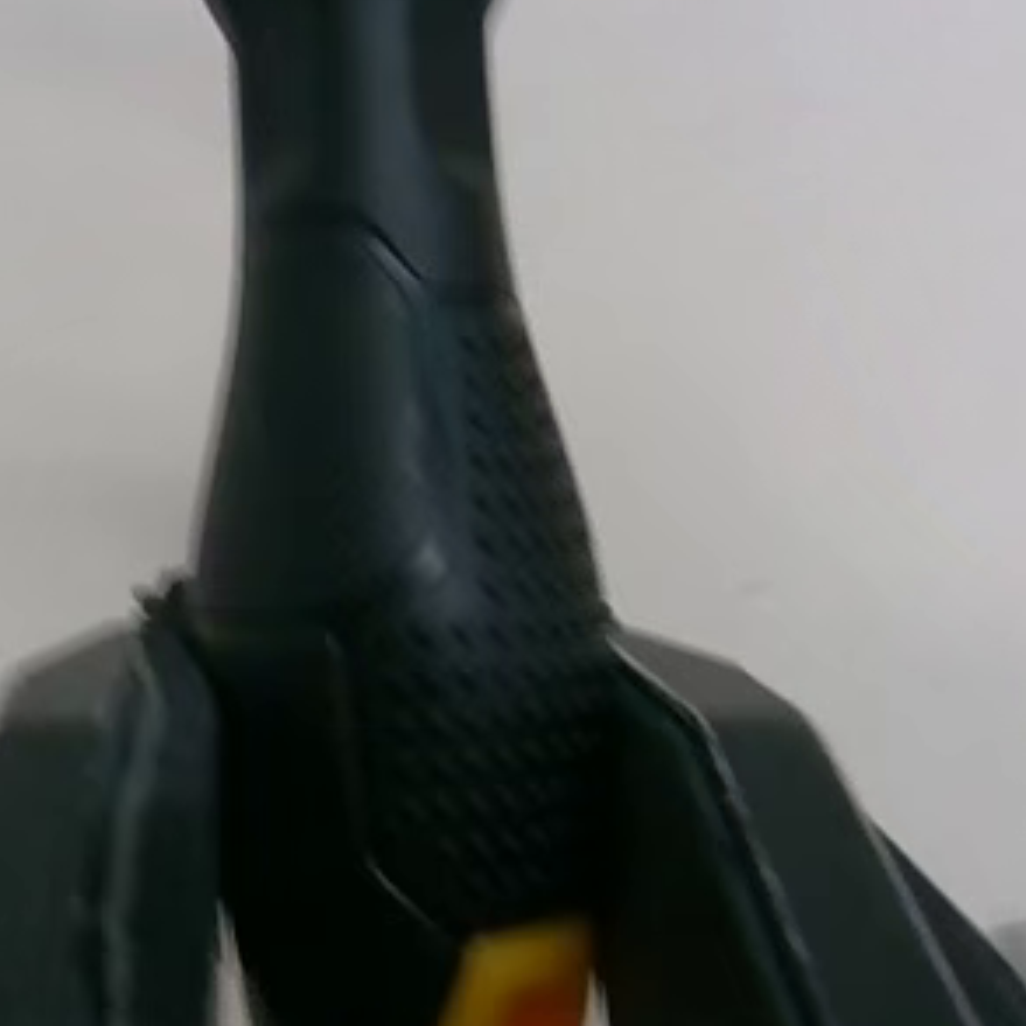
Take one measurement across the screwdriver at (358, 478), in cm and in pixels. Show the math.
Real size ≈ 2.2 cm
Endpoints: (203, 498), (565, 452)
Apparent size = sqrt((565 - 203)^2 + (498 - 452)^2) = 365 px
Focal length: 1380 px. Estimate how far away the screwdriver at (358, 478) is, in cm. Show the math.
Distance from the camera = focal length * real size / apparent size = 1380 * 2.2 / 365 = 8.3 cm
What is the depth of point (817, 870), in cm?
6.3
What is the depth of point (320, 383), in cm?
8.1
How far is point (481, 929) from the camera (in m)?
0.077
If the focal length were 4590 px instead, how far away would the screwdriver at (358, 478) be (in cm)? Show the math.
Distance from the camera = focal length * real size / apparent size = 4590 * 2.2 / 365 = 27.7 cm
